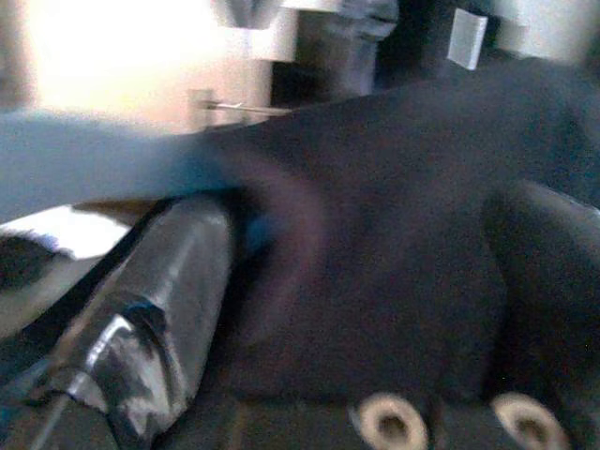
Where along the depth axis is the spot at pixel x=198, y=202, counting from the camera?
A) 5 inches B) 9 inches C) 3 inches
C) 3 inches
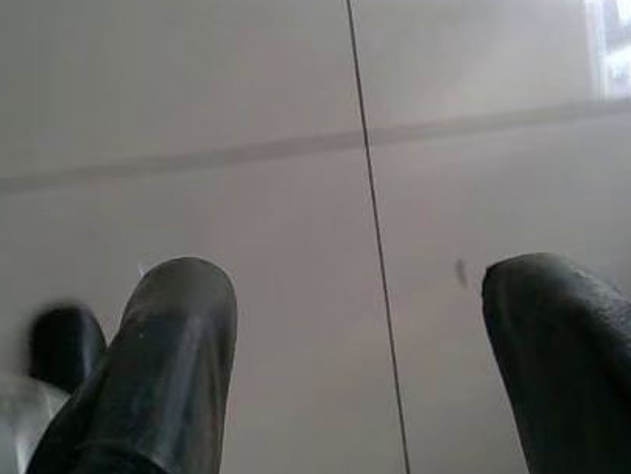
Where along the depth axis is the spot at pixel x=176, y=289, counting from the camera?
A) 3 inches B) 6 inches
A) 3 inches
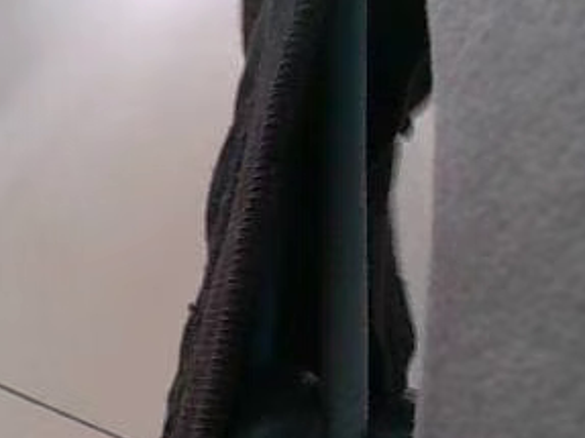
Where along the depth axis is the spot at pixel x=213, y=367, counting from the camera?
A) 3 inches B) 2 inches
A) 3 inches
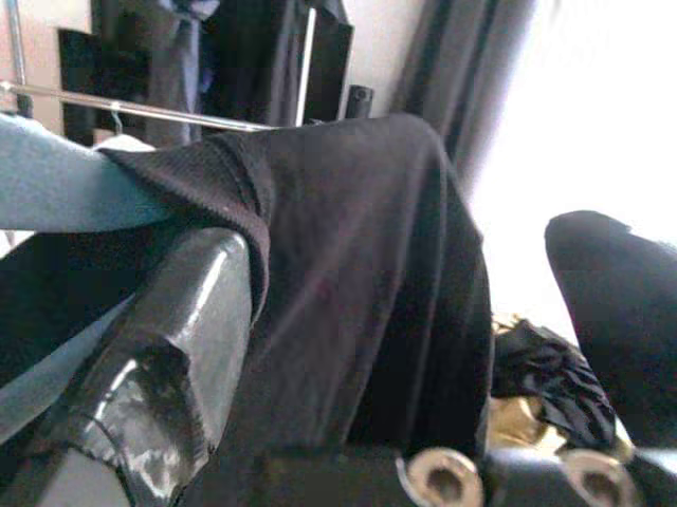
Where along the depth axis is the spot at pixel x=579, y=406, counting from the camera?
A) 57 inches B) 26 inches
B) 26 inches
